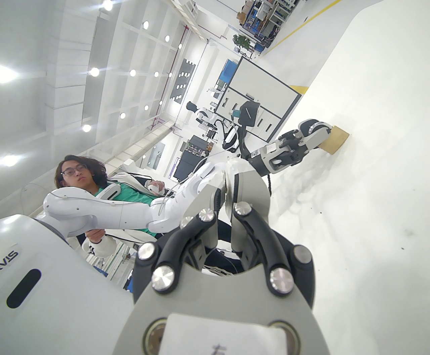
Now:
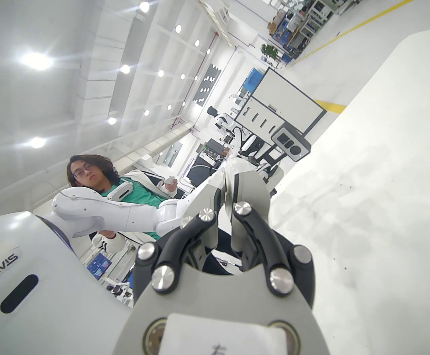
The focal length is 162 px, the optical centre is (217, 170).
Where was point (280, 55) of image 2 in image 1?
[252, 44]
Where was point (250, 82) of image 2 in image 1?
[225, 74]
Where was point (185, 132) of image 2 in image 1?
[167, 132]
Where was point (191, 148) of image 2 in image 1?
[174, 147]
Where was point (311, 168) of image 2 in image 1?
hidden
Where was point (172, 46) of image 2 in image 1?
[141, 43]
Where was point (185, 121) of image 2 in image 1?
[164, 120]
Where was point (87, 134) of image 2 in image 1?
[62, 144]
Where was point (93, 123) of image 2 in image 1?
[67, 133]
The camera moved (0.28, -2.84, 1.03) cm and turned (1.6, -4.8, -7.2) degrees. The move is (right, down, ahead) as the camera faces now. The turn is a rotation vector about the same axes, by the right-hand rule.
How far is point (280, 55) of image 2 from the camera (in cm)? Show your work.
Match in image 1: (252, 44)
Lens distortion: small
Without the rotation = (252, 44) rotated by (-1.6, 4.8, 7.2) degrees = (281, 54)
Disparity in x = 281 - 280 = 1 px, too small to triangulate
Depth by eye ≈ 494.0 cm
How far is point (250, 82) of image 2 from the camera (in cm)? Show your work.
Match in image 1: (225, 74)
Lens distortion: small
Without the rotation = (225, 74) rotated by (-1.6, 4.8, 7.2) degrees = (250, 82)
Disparity in x = 250 - 250 = 0 px, too small to triangulate
Depth by eye ≈ 273.0 cm
